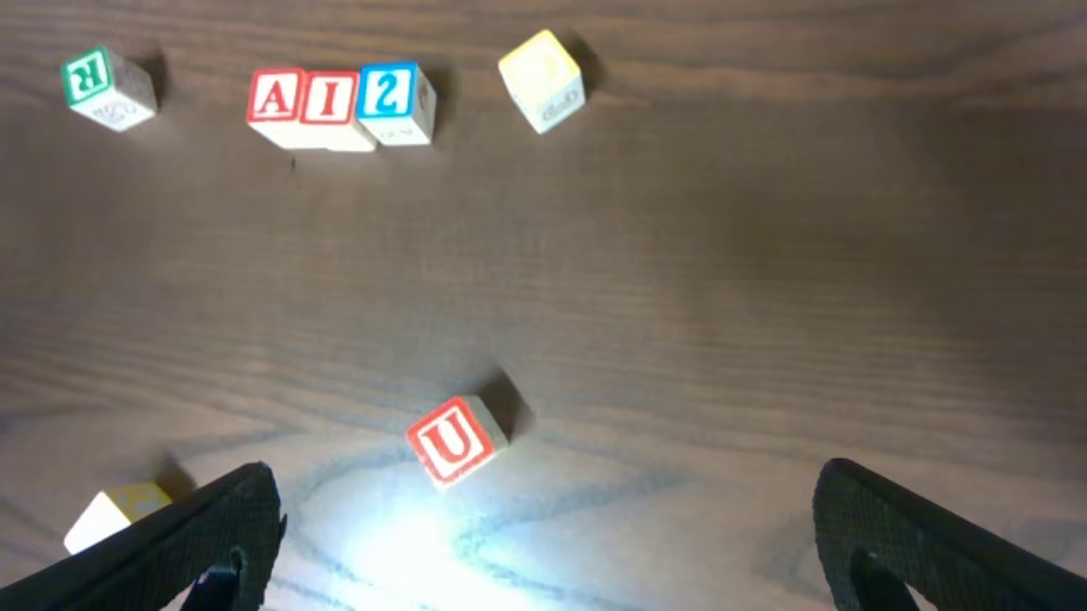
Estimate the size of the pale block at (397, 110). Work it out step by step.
Real size: about 4.1 cm
Opposite edges: (397, 63), (397, 145)
Apparent size = 145 - 63 = 82 px
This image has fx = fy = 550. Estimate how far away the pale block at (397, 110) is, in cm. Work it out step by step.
Depth = focal length * real size / apparent size = 550 * 4.1 / 82 = 27.5 cm
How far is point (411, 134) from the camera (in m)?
0.287
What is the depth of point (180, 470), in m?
0.291
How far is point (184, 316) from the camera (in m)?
0.306
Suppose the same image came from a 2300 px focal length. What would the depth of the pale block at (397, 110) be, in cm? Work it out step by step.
Depth = focal length * real size / apparent size = 2300 * 4.1 / 82 = 115.0 cm
